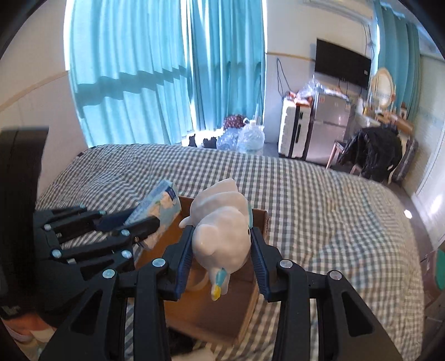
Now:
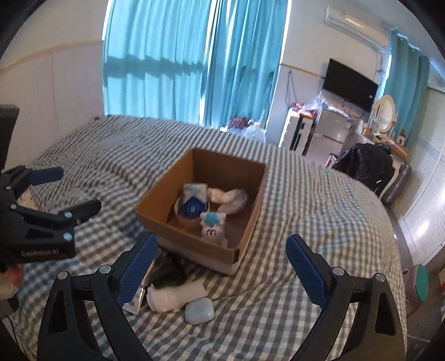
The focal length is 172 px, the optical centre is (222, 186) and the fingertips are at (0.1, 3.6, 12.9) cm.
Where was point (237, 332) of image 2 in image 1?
out of view
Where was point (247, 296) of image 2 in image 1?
[256, 357]
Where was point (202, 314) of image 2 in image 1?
out of view
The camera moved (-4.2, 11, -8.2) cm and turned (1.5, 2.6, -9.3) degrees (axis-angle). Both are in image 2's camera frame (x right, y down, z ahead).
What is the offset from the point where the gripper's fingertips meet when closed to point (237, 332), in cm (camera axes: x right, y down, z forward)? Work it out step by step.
In image 1: out of view, so can't triangulate
Depth by eye ≈ 17.8 cm
Right of the camera ≈ 2.1 cm
Down from the camera ≈ 20.8 cm
From the fingertips = (right, down, depth) − fingertips = (2.1, 20.8, 17.8) − (0.1, 3.6, 12.9) = (2.0, 17.2, 4.9) cm
Would the fingertips close on that exact spot? no
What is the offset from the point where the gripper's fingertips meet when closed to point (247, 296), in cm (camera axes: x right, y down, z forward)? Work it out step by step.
In image 1: (256, 357)
Lens distortion: too large to triangulate
Depth by eye ≈ 24.8 cm
Right of the camera ≈ 4.2 cm
Down from the camera ≈ 18.6 cm
From the fingertips = (right, down, depth) − fingertips = (4.2, 18.6, 24.8) − (0.1, 3.6, 12.9) = (4.1, 15.0, 11.9) cm
Would the fingertips close on that exact spot? no
